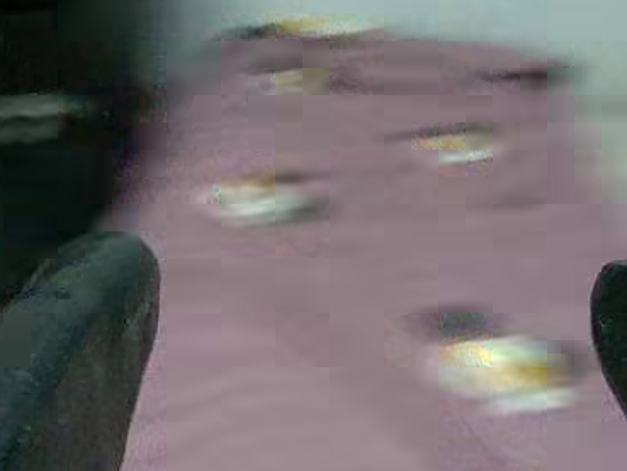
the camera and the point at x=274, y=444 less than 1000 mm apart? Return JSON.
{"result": true}

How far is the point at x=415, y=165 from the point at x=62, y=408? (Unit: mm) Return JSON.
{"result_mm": 1032}

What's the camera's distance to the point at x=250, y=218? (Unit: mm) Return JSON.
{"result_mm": 843}

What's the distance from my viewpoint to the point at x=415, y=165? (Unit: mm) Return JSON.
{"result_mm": 1075}

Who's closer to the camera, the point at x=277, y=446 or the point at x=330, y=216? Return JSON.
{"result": "point at x=277, y=446"}

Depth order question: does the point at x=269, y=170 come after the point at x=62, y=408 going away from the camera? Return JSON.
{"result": true}

